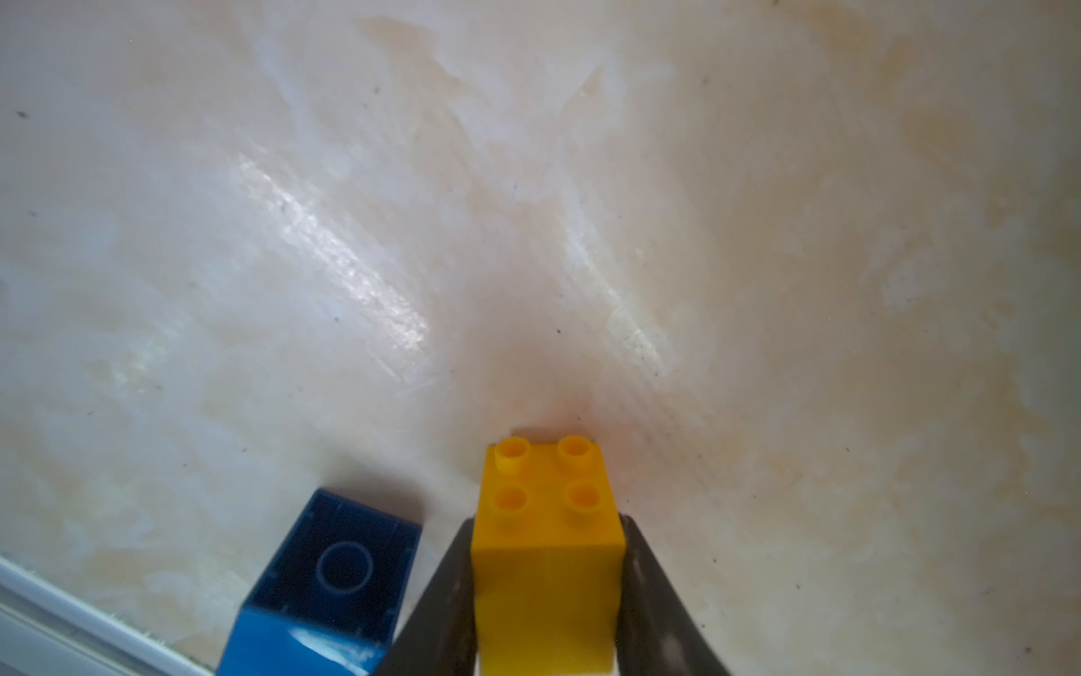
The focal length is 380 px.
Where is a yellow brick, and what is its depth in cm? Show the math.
Position in the image: (549, 545)
Opposite edges: (471, 557), (623, 555)
Apparent span = √((623 - 471)² + (557 - 555)²) = 152 px
True span ≈ 3.0 cm
Depth = focal length × true span / apparent span = 380 × 3.0 / 152 = 7.5 cm
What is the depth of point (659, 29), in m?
0.08
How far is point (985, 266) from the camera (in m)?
0.10
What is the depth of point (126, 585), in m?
0.11
